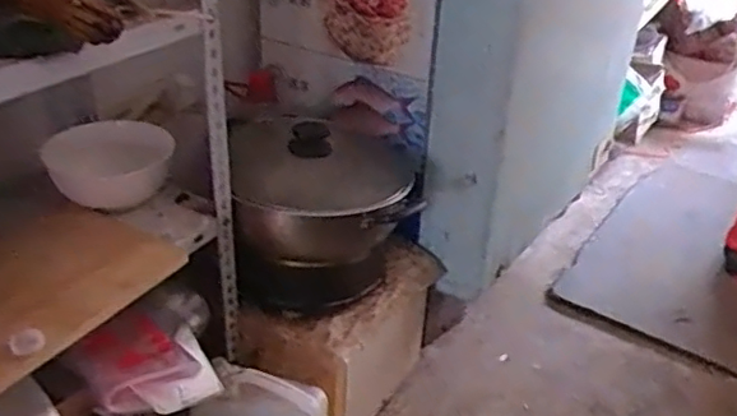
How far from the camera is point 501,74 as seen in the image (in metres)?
1.195

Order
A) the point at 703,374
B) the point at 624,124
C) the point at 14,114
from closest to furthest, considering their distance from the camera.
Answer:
the point at 14,114 → the point at 703,374 → the point at 624,124

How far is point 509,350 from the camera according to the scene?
62.23 inches

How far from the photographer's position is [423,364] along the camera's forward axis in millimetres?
1488

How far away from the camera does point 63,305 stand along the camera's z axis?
822mm

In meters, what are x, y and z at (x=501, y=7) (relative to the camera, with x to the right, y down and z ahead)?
(0.213, -0.321, 1.144)

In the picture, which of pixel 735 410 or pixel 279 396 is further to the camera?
pixel 735 410

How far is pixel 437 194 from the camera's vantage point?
129.7 cm

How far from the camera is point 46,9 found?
0.720 m

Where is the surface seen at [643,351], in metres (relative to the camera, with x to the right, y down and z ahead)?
(0.619, 0.323, 1.610)

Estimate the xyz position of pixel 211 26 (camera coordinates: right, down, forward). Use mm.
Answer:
(-196, -226, 888)

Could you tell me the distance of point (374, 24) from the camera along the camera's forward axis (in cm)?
123.4

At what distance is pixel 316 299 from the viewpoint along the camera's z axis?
1.168 meters

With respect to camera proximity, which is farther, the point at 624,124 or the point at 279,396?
the point at 624,124

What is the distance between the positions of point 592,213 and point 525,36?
112.5 centimetres

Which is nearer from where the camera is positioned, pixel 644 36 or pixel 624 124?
pixel 624 124

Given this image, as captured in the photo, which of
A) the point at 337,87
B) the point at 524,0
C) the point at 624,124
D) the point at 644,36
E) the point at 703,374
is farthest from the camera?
the point at 644,36

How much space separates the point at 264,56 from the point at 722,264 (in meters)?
1.314

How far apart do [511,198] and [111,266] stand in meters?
0.702

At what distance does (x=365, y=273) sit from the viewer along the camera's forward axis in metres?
1.159

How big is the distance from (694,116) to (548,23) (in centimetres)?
169.6

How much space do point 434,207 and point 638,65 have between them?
4.916 feet

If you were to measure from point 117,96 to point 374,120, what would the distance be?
45.1 centimetres
